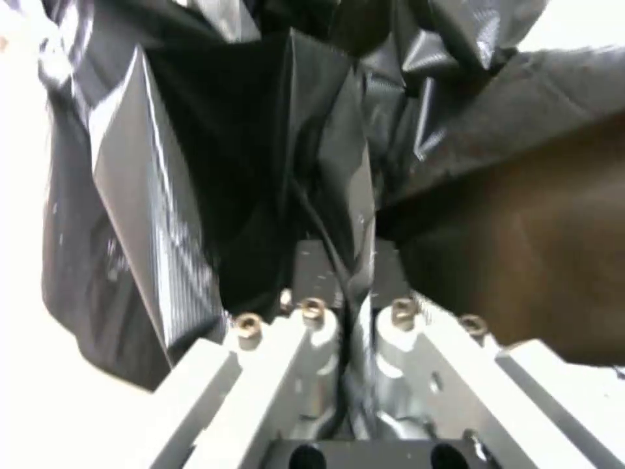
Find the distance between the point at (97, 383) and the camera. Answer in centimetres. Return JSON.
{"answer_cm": 22.7}
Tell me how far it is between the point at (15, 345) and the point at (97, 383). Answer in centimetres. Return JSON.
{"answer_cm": 5.1}
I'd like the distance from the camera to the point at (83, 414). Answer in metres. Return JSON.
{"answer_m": 0.223}
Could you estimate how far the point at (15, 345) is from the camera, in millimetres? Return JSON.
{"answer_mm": 200}
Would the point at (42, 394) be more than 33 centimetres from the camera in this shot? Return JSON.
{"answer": false}
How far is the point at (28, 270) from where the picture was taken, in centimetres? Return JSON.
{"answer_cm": 20.1}
